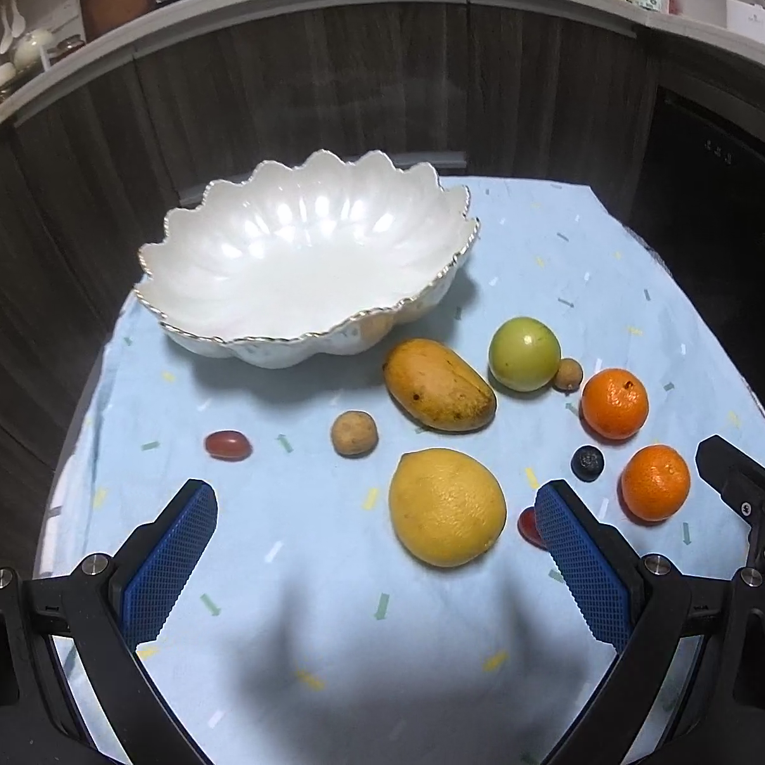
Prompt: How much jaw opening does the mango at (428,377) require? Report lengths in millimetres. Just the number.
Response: 47

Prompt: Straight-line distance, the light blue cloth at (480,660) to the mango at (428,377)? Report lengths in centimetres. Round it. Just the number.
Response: 16

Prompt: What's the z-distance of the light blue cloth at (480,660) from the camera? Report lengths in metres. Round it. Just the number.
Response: 0.15

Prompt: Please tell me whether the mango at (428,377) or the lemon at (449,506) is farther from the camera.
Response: mango

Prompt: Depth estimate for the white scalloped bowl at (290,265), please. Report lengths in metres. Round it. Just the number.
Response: 0.35

